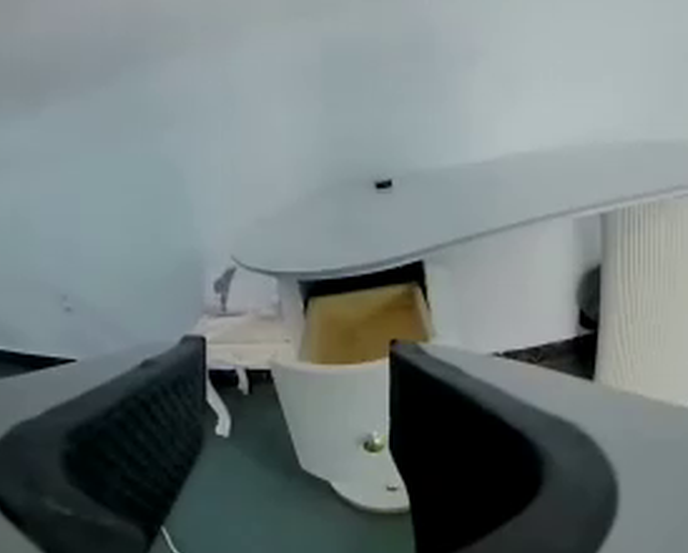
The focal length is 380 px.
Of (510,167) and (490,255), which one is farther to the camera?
(490,255)

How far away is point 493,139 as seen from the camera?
3.493ft

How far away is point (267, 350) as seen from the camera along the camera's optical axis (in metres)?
1.111

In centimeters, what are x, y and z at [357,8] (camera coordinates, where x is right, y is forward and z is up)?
(6.3, 92.4, 76.8)

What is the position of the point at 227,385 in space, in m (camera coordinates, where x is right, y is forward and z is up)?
(-0.442, 1.489, -0.442)

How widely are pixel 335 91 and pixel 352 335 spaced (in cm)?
69.7

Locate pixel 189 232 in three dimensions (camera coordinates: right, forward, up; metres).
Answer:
(-0.538, 1.262, 0.136)

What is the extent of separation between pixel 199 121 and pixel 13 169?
0.973 meters

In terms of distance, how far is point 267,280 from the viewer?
1.163m

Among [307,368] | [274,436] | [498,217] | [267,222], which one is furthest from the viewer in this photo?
[274,436]

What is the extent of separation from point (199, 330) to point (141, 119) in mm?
743

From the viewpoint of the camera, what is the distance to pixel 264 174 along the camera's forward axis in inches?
45.44

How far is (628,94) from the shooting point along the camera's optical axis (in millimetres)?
983

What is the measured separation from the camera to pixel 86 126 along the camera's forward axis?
1.133 meters

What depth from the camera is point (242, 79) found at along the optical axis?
1031mm

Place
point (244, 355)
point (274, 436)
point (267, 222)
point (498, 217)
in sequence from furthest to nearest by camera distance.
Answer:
point (274, 436), point (244, 355), point (267, 222), point (498, 217)

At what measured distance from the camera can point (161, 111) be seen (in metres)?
1.091

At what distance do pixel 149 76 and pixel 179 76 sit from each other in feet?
0.399

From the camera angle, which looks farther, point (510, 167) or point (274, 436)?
point (274, 436)

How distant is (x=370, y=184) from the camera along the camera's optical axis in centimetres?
111.1

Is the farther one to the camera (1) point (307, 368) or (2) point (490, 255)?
(2) point (490, 255)

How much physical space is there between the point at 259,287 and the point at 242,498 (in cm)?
63.3

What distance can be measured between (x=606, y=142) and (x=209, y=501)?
1601 mm
